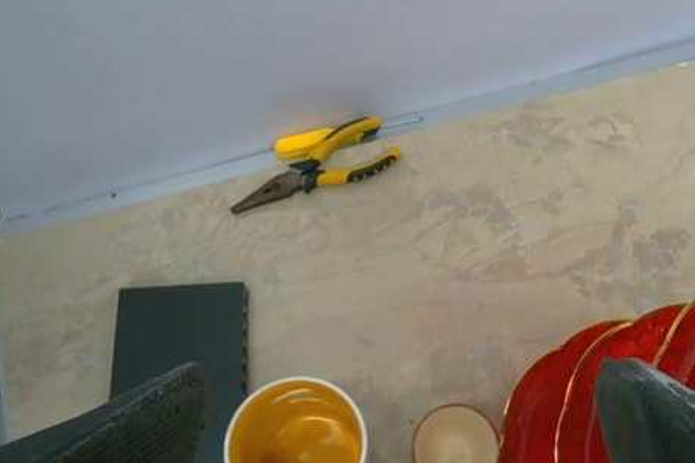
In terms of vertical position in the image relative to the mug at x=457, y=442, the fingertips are further up.
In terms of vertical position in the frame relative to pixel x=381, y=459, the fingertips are further up.
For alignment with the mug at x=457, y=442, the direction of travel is right.
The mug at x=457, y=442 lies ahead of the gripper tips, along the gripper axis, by 16.7 centimeters.
